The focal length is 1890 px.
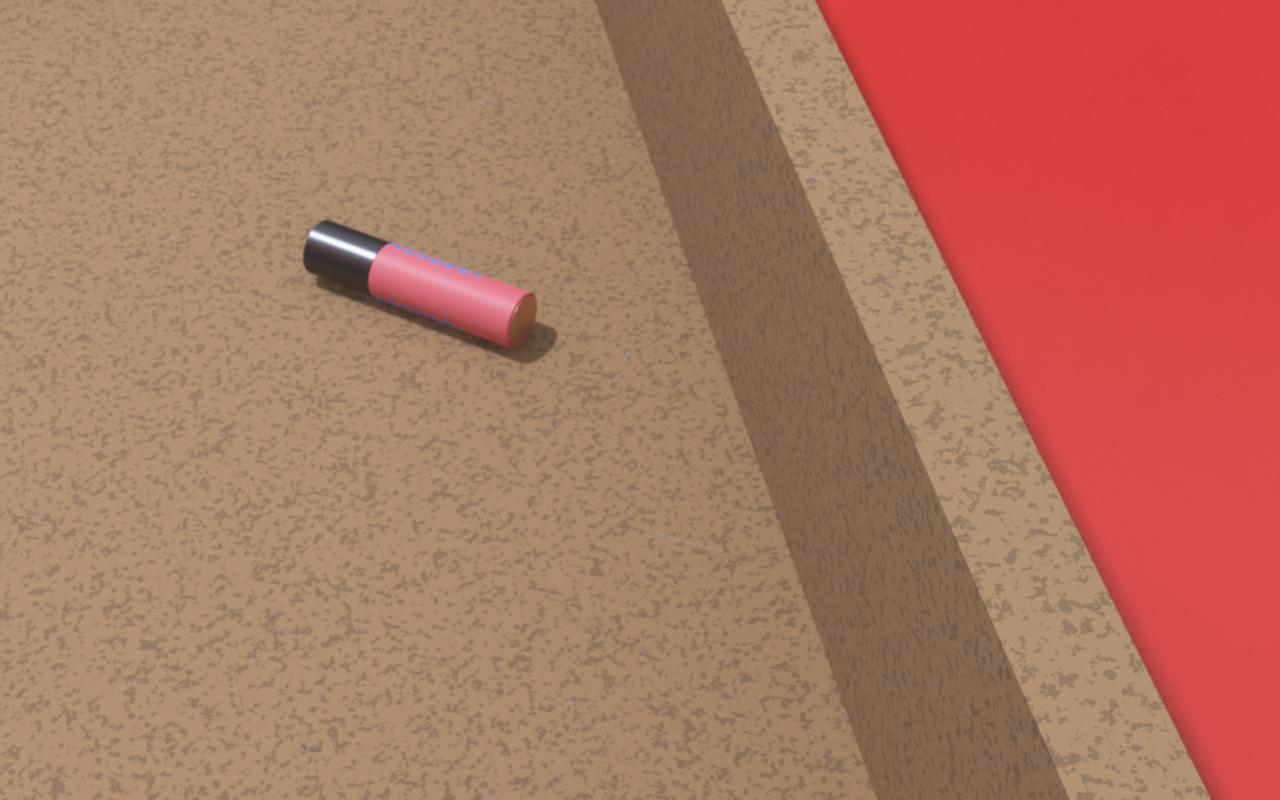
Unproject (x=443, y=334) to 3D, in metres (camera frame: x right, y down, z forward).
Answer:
(-0.035, -0.012, 0.340)

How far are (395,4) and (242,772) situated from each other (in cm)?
19.6

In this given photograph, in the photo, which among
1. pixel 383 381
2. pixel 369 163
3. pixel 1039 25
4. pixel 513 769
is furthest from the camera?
pixel 1039 25

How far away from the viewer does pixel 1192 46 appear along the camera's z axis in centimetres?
40.2

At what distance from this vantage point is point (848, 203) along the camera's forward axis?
25.2 cm

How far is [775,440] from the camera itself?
300 millimetres

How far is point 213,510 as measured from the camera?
311 millimetres

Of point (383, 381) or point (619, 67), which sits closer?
point (383, 381)

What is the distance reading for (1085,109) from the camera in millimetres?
387

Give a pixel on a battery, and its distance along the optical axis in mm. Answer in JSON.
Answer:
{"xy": [420, 283], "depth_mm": 335}

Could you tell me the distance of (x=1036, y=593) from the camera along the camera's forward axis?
8.11 inches

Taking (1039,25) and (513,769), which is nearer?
(513,769)

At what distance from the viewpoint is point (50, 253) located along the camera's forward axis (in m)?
0.36

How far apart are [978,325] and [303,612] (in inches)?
5.20

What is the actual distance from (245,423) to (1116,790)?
0.597 ft

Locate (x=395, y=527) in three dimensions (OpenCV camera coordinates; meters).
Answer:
(-0.040, 0.021, 0.308)

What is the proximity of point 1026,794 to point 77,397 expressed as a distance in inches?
7.65

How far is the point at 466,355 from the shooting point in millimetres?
336
